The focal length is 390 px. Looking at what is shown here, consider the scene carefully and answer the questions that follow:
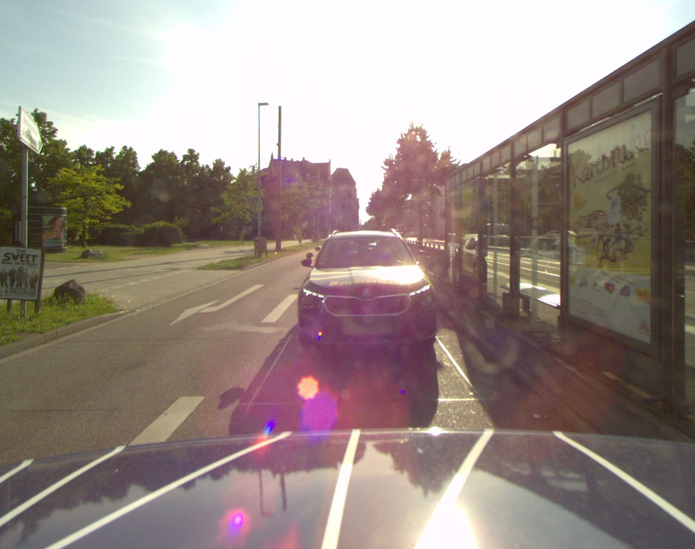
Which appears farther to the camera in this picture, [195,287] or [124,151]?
[124,151]

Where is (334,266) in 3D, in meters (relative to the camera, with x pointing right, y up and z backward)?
(-0.24, 0.18, -7.67)

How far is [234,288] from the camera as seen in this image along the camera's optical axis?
11.9m

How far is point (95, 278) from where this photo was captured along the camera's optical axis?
43.0 feet

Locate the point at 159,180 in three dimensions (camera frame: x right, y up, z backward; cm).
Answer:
(-2512, 1276, -5236)

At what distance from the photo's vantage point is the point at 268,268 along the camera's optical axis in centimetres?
1804

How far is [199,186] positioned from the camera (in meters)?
57.1

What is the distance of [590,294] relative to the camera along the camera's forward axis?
3471 millimetres

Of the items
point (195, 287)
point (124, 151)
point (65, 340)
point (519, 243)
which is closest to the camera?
point (519, 243)

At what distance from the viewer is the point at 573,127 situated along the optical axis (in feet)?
11.7

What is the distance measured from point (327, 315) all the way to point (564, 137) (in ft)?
10.2

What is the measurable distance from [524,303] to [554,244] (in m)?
25.1

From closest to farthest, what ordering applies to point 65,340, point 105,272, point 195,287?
point 65,340 → point 195,287 → point 105,272

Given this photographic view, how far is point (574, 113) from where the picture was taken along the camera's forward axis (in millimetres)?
3487

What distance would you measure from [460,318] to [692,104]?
4.74 meters

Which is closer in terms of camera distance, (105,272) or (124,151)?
(105,272)

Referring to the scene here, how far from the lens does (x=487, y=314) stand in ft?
22.2

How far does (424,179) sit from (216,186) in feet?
157

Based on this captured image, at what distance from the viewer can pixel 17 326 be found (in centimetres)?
669

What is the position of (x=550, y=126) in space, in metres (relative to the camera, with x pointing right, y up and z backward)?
(2.16, 1.56, -3.96)

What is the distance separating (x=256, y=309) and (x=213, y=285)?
14.9ft

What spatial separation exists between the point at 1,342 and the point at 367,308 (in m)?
5.54
